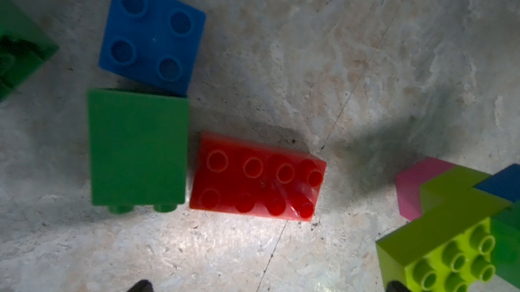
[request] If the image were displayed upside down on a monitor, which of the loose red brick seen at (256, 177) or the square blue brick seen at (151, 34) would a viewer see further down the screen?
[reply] the square blue brick
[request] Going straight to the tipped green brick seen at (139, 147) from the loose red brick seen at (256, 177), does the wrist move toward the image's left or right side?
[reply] left
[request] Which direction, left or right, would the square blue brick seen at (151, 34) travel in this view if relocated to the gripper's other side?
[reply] right
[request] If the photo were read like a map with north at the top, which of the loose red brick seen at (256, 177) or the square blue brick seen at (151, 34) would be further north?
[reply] the square blue brick
